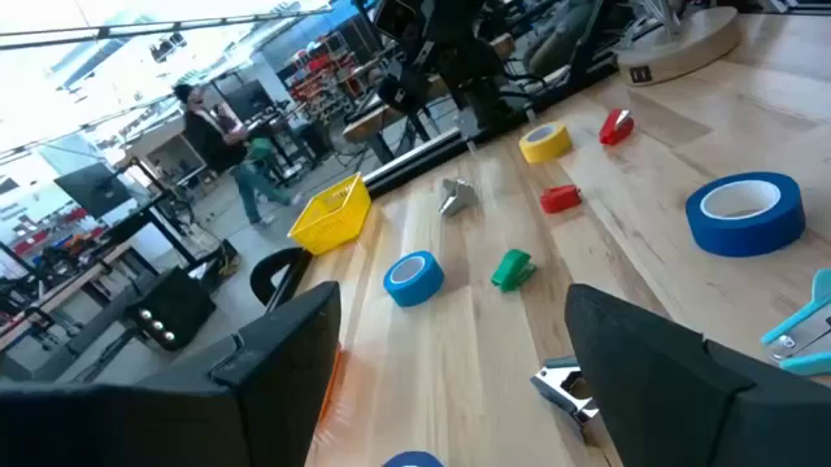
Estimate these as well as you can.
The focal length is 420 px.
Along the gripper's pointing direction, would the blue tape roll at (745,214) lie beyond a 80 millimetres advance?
yes
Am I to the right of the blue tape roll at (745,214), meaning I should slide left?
no
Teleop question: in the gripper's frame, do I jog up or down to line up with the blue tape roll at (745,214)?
down
